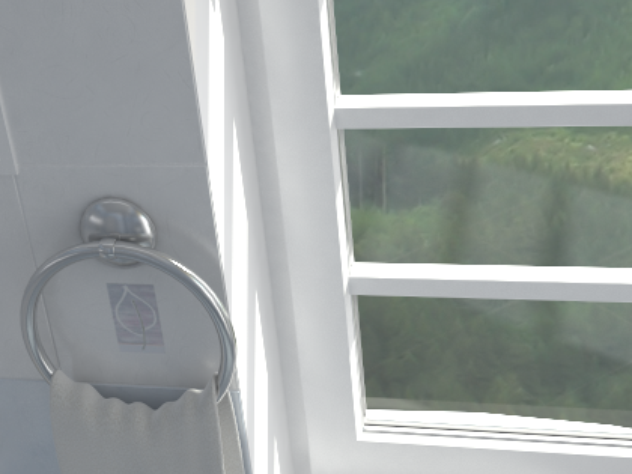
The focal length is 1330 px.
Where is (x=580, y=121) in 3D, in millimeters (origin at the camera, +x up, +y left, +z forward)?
(140, -320, 1688)

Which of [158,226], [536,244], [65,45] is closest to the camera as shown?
[65,45]

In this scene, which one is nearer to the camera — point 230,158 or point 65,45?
point 65,45

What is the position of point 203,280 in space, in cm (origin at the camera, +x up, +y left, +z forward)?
(-5, 14, 163)

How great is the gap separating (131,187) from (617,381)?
2.41 ft

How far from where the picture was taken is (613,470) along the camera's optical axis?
1.93 m

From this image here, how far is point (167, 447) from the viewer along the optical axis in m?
1.73

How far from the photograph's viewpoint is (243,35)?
172 centimetres

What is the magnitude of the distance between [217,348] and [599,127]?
547mm

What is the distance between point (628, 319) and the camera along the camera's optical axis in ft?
5.98

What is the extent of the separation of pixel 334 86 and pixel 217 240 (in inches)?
10.2

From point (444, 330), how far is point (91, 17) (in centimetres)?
69

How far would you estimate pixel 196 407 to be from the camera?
5.58 feet

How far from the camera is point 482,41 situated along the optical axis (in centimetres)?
166

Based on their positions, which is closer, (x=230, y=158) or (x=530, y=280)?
(x=230, y=158)

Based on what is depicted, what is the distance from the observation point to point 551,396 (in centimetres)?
191

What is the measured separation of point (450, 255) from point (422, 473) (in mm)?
375

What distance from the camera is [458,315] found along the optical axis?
1870 mm

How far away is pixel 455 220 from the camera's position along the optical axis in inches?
70.7

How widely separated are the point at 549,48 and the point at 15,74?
0.64 meters

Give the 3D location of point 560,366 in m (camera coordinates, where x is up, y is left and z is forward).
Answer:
(-0.18, -0.34, 1.88)

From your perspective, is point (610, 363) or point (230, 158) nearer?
point (230, 158)

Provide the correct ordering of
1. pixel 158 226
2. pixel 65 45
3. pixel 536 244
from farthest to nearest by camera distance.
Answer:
pixel 536 244 > pixel 158 226 > pixel 65 45
